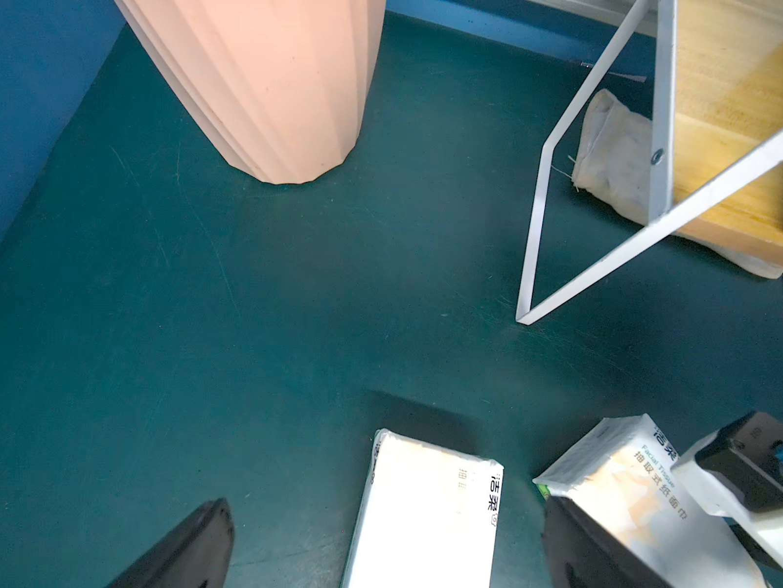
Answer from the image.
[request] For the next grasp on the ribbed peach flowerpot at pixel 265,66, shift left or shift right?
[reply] Left.
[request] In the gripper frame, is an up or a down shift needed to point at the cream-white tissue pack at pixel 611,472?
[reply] Down.
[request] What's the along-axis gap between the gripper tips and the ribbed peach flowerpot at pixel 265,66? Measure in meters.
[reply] 0.163 meters.
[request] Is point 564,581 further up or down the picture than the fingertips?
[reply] Down.
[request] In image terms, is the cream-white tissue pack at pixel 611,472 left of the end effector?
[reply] Nope.
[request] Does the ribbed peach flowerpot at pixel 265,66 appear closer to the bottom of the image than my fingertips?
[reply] Nope.
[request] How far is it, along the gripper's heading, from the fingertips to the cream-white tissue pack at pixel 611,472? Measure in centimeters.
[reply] 9.2 centimeters.
